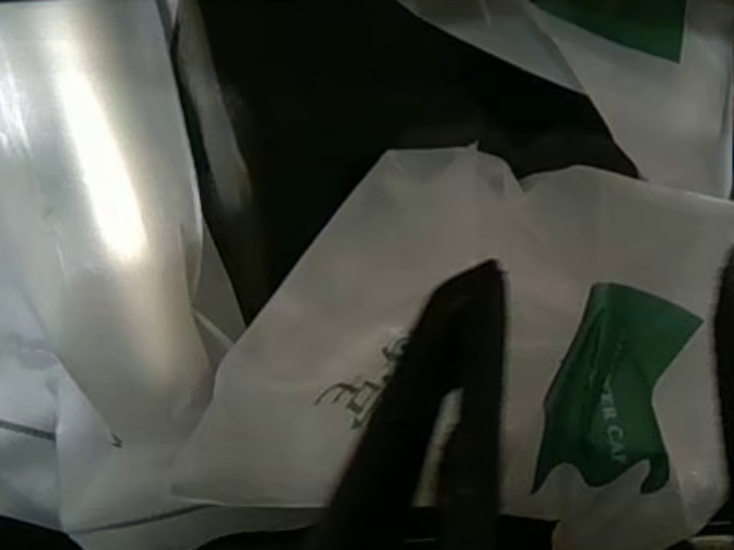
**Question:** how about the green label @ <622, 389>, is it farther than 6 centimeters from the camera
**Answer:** Yes.

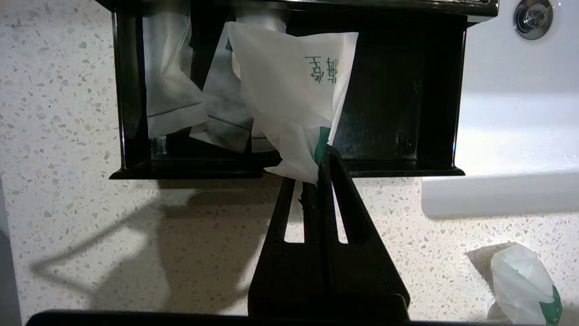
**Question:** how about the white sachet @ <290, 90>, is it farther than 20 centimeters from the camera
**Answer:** No.

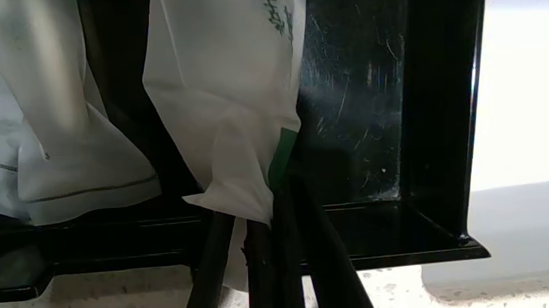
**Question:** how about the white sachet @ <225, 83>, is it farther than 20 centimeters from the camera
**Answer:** No.

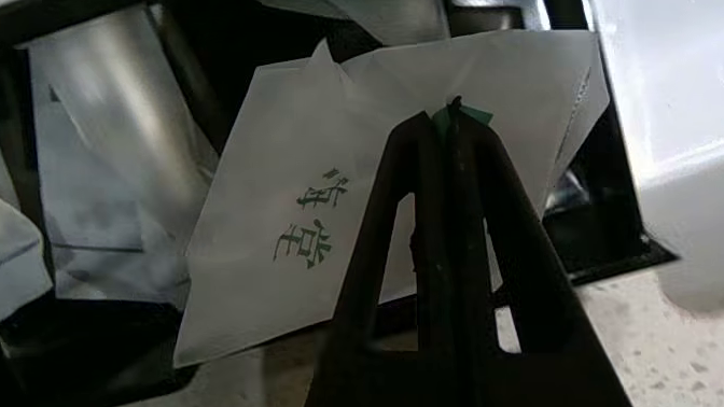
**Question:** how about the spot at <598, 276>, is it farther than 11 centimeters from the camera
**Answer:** Yes.

